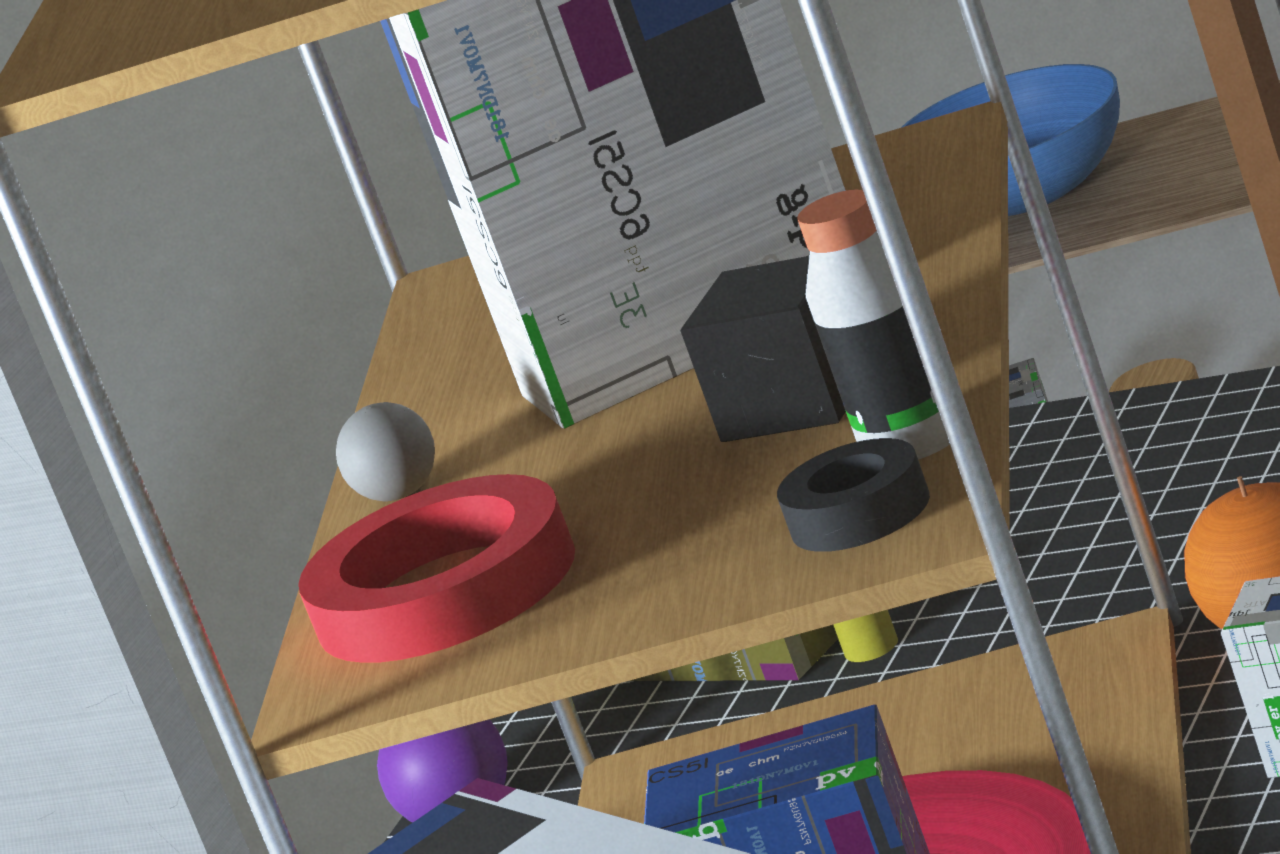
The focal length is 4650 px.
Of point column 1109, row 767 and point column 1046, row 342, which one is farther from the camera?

point column 1046, row 342

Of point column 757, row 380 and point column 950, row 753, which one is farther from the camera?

point column 950, row 753

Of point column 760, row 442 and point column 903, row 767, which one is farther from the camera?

point column 903, row 767

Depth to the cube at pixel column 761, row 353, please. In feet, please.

approx. 6.3ft

